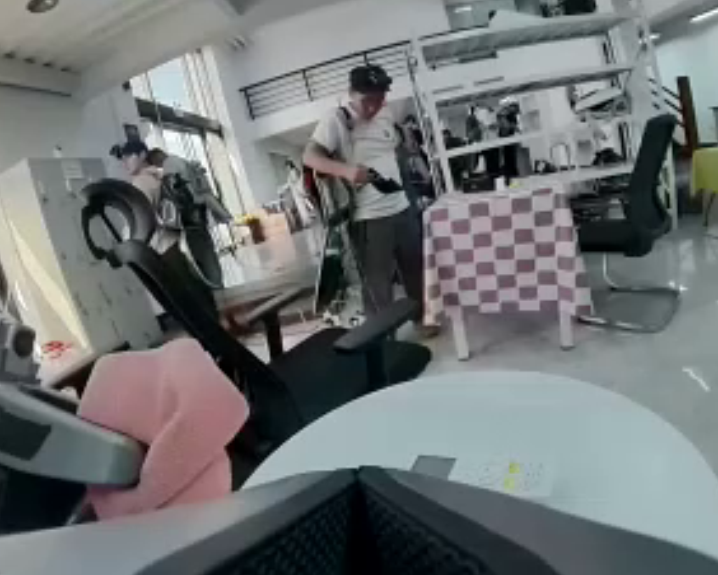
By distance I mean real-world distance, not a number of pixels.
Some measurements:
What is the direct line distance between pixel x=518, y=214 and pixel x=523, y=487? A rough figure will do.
1.4m.
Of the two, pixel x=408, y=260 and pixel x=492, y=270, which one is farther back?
Pixel x=408, y=260.
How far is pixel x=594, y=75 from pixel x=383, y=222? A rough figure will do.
2.4m.
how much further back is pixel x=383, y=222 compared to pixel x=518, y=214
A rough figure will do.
0.4m.
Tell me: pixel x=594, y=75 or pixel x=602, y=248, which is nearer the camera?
Pixel x=602, y=248.
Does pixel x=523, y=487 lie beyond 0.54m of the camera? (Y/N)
N.
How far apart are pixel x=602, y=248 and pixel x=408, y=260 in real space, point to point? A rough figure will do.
1.0m.
